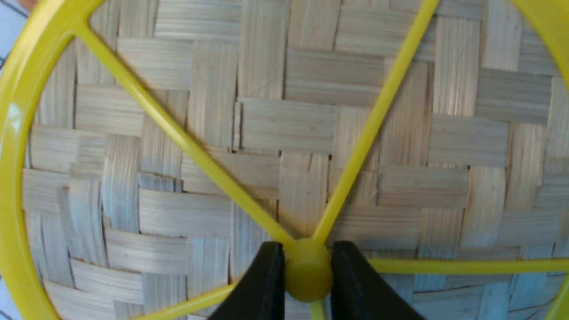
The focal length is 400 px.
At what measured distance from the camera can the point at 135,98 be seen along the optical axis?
5.18 inches

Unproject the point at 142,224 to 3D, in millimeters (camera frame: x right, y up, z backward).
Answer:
(-50, -19, -135)

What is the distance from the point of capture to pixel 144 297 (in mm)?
138

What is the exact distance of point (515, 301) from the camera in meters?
0.15

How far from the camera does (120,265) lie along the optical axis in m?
0.14

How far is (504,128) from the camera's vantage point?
0.14 meters

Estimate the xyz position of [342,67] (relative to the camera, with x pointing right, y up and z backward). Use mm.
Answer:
(16, 32, -132)

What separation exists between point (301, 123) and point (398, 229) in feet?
0.16

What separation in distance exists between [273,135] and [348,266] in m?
0.05

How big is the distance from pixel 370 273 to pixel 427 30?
3.28 inches

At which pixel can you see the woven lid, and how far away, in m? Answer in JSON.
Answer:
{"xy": [266, 124], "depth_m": 0.131}

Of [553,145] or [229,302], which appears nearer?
[229,302]

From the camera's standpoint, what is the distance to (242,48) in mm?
131

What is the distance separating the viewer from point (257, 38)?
0.427ft

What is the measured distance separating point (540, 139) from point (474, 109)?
0.97 inches

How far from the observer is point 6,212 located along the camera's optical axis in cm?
14.0
